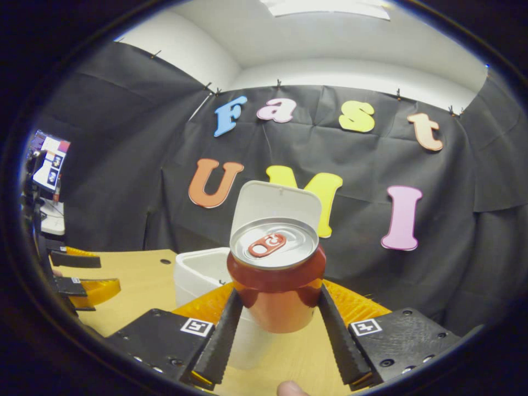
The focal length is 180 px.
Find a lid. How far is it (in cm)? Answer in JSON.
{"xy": [267, 199], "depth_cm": 38.3}
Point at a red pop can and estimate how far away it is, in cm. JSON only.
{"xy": [277, 254], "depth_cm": 9.3}
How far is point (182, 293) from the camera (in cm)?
23.2
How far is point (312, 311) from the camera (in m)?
0.120
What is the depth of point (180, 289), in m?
0.233
